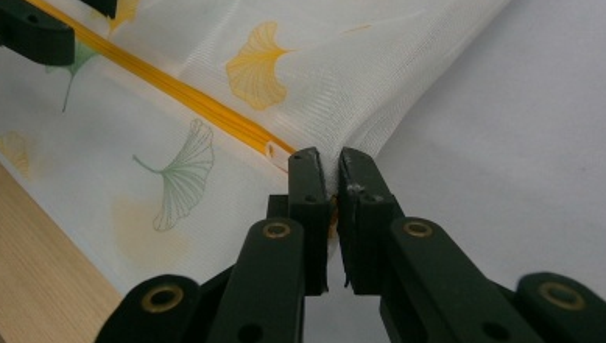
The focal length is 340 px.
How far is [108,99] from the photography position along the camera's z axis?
0.689 feet

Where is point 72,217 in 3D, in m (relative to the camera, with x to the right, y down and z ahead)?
(-0.129, 0.026, 0.191)

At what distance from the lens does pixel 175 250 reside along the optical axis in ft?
0.548

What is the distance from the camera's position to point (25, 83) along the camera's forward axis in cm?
23.5

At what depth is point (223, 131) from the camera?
0.583 feet

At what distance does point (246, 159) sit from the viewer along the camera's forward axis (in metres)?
0.169

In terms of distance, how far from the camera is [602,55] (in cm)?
13.9

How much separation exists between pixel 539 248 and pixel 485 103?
0.063m

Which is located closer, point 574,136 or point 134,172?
point 574,136

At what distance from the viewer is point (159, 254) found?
16.9cm

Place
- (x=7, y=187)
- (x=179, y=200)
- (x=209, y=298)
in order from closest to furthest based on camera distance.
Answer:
(x=209, y=298), (x=179, y=200), (x=7, y=187)

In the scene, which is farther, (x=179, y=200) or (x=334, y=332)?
(x=179, y=200)

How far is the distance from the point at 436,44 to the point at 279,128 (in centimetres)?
7.7

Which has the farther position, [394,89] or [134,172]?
[134,172]

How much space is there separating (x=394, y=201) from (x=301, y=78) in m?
0.096

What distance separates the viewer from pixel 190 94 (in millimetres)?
191

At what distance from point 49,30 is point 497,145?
179 millimetres

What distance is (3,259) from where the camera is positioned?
0.217 meters

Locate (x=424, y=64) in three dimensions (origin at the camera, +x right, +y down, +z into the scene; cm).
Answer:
(4.9, -4.3, 13.6)

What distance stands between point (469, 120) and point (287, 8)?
11.5cm

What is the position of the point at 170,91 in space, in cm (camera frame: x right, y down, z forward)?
(-7.7, -4.7, 19.7)

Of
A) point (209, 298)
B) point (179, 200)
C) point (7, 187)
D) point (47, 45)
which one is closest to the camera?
point (209, 298)
